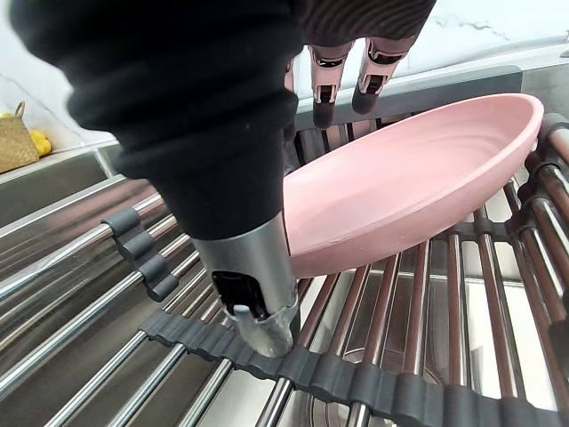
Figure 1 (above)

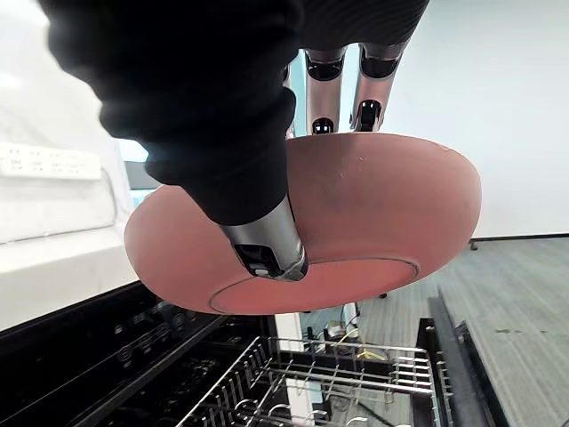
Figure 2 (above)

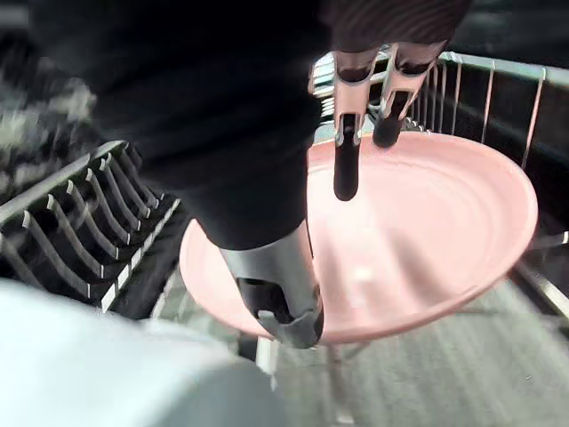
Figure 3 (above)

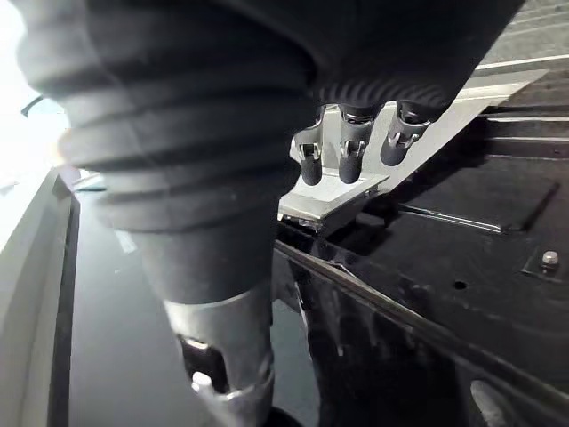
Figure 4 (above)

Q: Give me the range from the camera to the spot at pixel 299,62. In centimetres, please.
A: 6 cm
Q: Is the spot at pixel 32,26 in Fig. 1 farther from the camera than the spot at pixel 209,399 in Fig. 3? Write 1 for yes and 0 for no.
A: 0
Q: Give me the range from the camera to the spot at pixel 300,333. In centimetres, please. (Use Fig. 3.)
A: 9 cm
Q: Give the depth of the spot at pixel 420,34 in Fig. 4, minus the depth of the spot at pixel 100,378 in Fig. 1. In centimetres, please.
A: -6 cm
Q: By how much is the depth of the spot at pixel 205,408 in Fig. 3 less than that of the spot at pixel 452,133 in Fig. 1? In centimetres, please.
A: 14 cm
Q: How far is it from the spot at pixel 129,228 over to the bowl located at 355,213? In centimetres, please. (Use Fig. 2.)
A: 11 cm
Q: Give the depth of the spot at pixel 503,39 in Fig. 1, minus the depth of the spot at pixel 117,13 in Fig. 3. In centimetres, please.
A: 26 cm
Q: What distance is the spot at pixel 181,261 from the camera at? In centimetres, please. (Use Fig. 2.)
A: 12 cm
